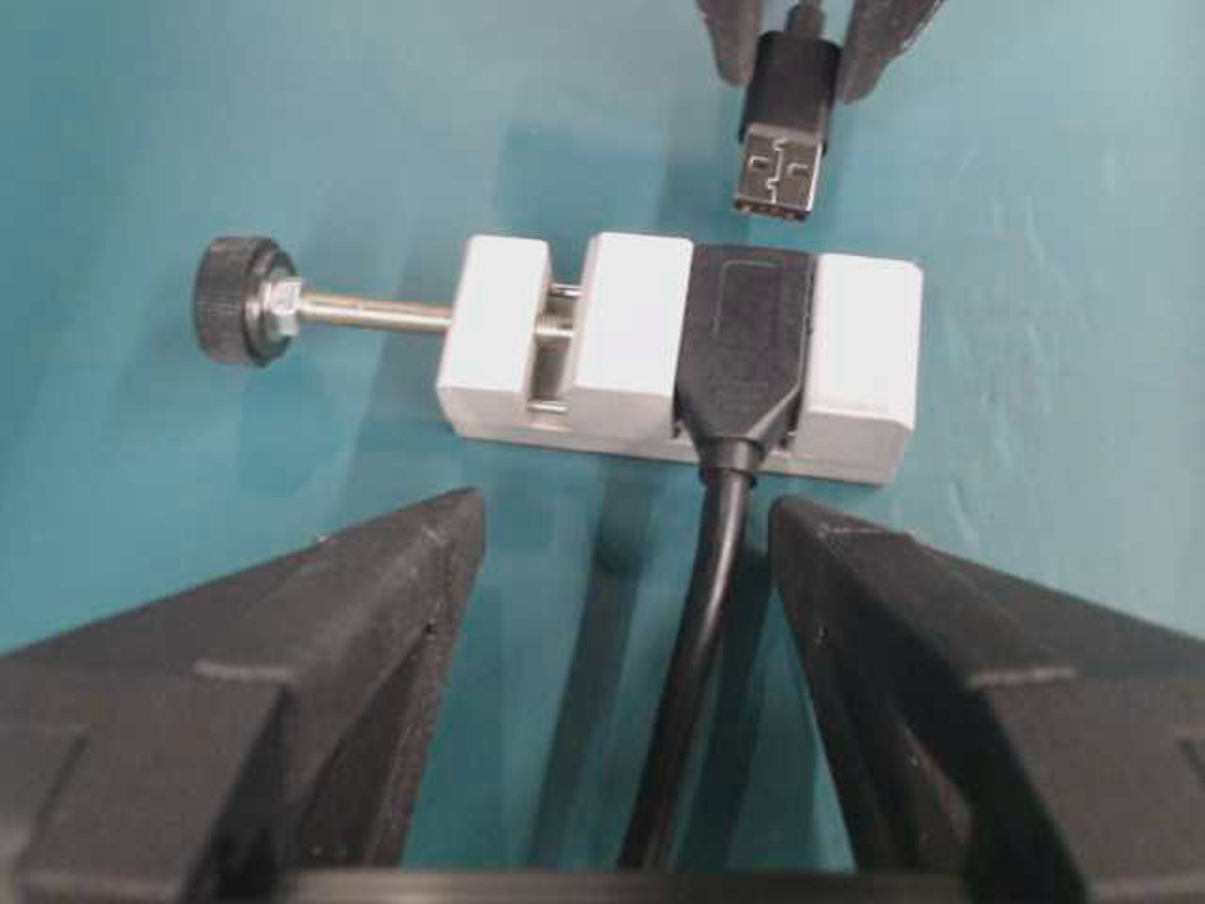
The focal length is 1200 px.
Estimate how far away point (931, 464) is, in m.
0.179
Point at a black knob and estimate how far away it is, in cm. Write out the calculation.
Location: (236, 268)
Edge pixels: (235, 363), (249, 237)
Span in pixels = sqrt((249 - 235)^2 + (363 - 237)^2) = 127 px
Physical span: about 1.8 cm
Depth = focal length * physical span / span in pixels = 1200 * 1.8 / 127 = 17.0 cm
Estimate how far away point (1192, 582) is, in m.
0.171
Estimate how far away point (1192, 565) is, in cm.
17.2
